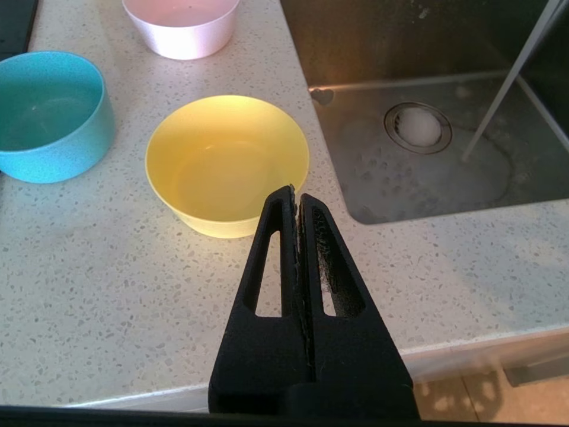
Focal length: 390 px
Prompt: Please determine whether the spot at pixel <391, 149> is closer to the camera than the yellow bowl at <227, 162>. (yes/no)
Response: No

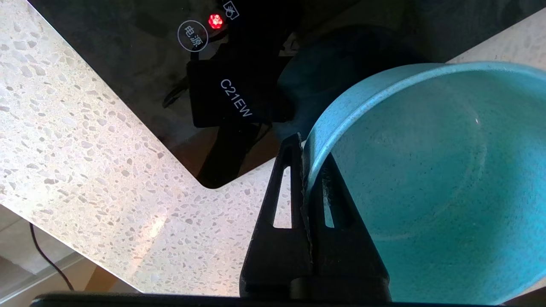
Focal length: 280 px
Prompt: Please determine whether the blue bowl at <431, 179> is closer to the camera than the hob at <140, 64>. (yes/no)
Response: No

